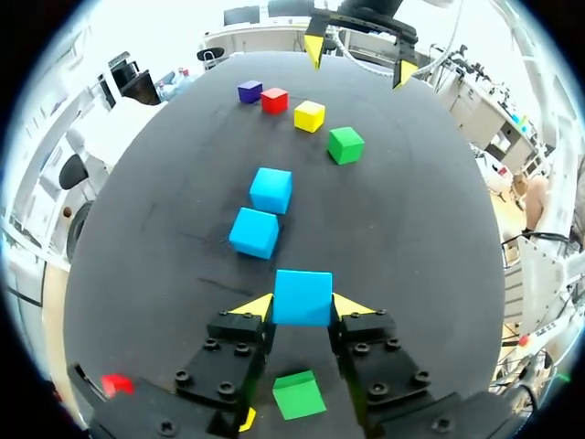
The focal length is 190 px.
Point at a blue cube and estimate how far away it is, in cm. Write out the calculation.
Location: (303, 297)
Opposite edges: (273, 297), (332, 300)
Span in the image = sqrt((332 - 273)^2 + (300 - 297)^2) = 59 px
Actual span ≈ 3.1 cm
Depth = focal length * actual span / span in the image = 190 * 3.1 / 59 = 10.0 cm
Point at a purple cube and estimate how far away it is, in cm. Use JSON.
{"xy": [249, 91], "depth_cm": 25.2}
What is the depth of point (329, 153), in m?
0.223
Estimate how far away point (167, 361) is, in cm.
11.3
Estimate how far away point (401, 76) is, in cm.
13.9
